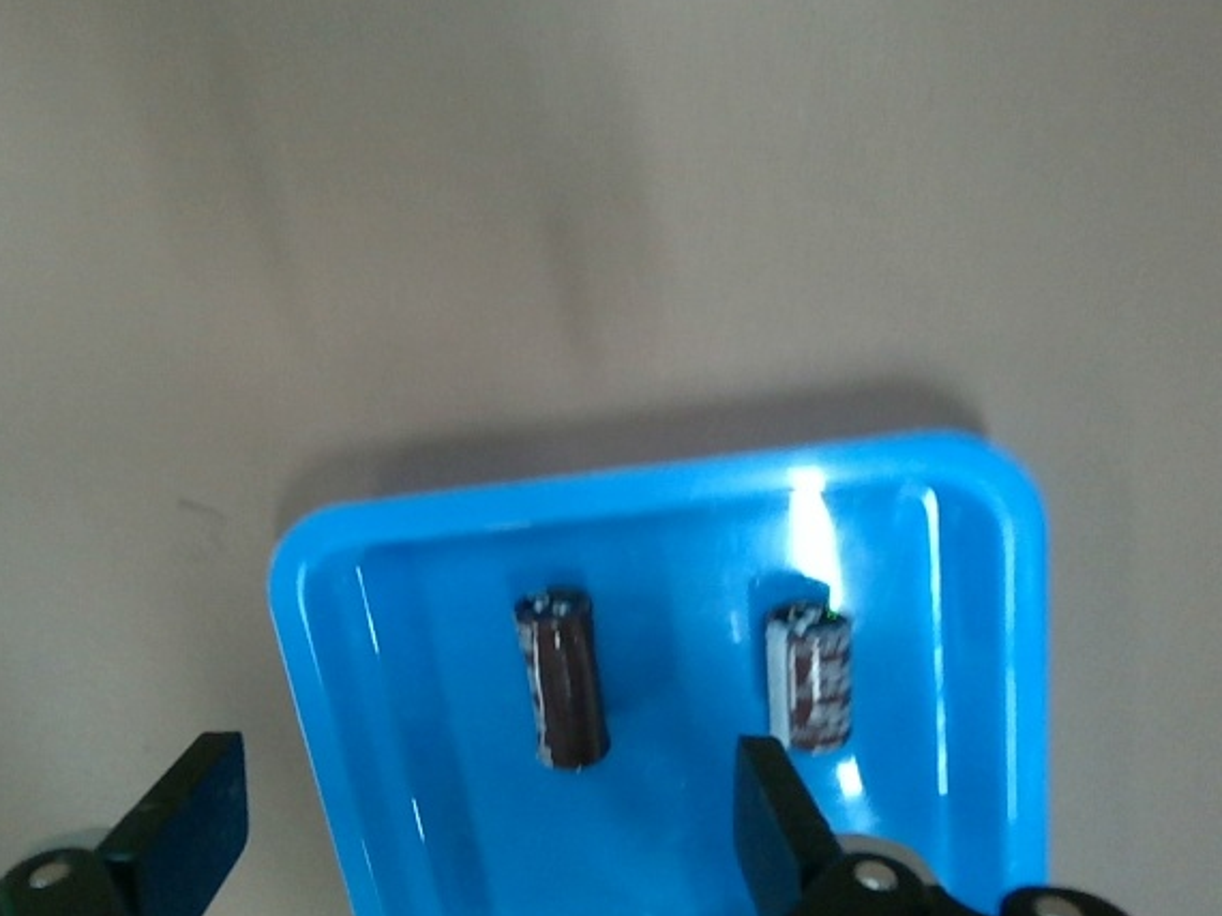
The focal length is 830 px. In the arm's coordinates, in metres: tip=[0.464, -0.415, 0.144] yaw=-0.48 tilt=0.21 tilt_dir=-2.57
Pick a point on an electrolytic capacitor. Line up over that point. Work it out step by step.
Electrolytic capacitor: pixel (805, 633)
Going straight down, the gripper lands at: (556, 526)
Error right in the picture ≈ 0.087 m
Error up in the picture ≈ -0.028 m
Picture right, in the arm's axes = (cos(yaw), sin(yaw)) = (cos(-0.48), sin(-0.48)) = (0.887, -0.462)
Picture up, in the arm's axes = (-sin(yaw), cos(yaw)) = (0.462, 0.887)
Move = error right × picture right + error up × picture up = 0.087 × (0.887, -0.462) + (-0.028) × (0.462, 0.887) = (0.064, -0.065) m
Target = tip + move = (0.464, -0.415) + (0.064, -0.065) = (0.528, -0.480) m
Length of the move = √(0.064² + (-0.065)²) = 0.091 m
Lined up to begin with (within 0.02 m)? 0.091 ≥ 0.02, so no
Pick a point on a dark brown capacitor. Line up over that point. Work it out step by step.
Dark brown capacitor: pixel (558, 616)
Going straight down, the gripper lands at: (556, 526)
Error right in the picture ≈ 0.002 m
Error up in the picture ≈ -0.024 m
Picture right, in the arm's axes = (cos(yaw), sin(yaw)) = (cos(-0.48), sin(-0.48)) = (0.887, -0.462)
Picture up, in the arm's axes = (-sin(yaw), cos(yaw)) = (0.462, 0.887)
Move = error right × picture right + error up × picture up = 0.002 × (0.887, -0.462) + (-0.024) × (0.462, 0.887) = (-0.009, -0.022) m
Target = tip + move = (0.464, -0.415) + (-0.009, -0.022) = (0.455, -0.437) m
Length of the move = √((-0.009)² + (-0.022)²) = 0.024 m
Lined up to begin with (within 0.02 m)? 0.024 ≥ 0.02, so no
